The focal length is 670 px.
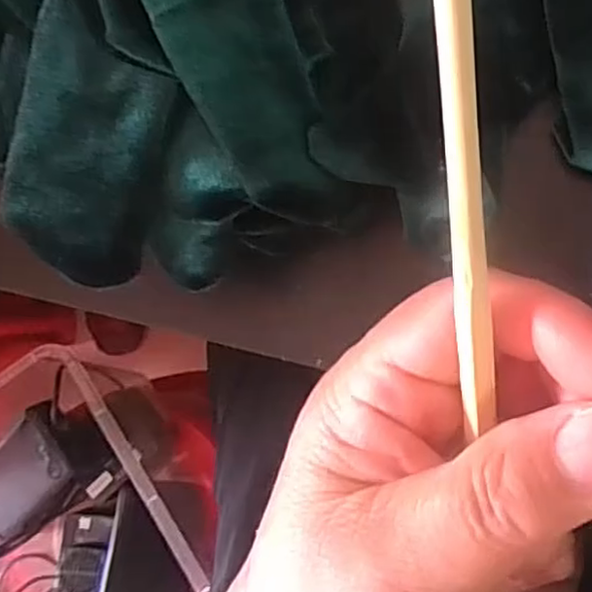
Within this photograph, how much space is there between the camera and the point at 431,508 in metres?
0.134

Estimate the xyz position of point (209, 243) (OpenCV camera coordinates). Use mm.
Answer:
(-26, -18, 226)

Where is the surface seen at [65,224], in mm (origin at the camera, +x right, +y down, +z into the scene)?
(-68, -23, 224)

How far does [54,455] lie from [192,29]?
0.522 m

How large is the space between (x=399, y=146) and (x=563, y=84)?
0.217ft

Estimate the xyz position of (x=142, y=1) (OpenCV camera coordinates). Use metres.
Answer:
(-0.043, -0.086, 0.202)

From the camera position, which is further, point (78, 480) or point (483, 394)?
point (78, 480)

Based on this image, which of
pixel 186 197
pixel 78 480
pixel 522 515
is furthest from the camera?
pixel 78 480

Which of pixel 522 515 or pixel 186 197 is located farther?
pixel 186 197

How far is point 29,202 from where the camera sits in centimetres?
22.5

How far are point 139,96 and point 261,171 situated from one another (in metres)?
0.045

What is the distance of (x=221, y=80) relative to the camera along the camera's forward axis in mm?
203

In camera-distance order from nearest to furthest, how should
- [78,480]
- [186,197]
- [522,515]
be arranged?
1. [522,515]
2. [186,197]
3. [78,480]

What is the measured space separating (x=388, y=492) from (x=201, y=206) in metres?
0.114

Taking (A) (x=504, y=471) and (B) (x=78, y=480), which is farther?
(B) (x=78, y=480)

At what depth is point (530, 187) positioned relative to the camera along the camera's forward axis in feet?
0.767

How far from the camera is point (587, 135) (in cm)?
21.9

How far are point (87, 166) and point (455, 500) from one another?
0.499 ft

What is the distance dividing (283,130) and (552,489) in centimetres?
13.4

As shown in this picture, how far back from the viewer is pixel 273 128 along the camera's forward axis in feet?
0.679

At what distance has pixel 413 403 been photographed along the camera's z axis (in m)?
0.144

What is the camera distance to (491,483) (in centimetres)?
12.7

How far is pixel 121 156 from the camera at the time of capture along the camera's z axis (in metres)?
0.219
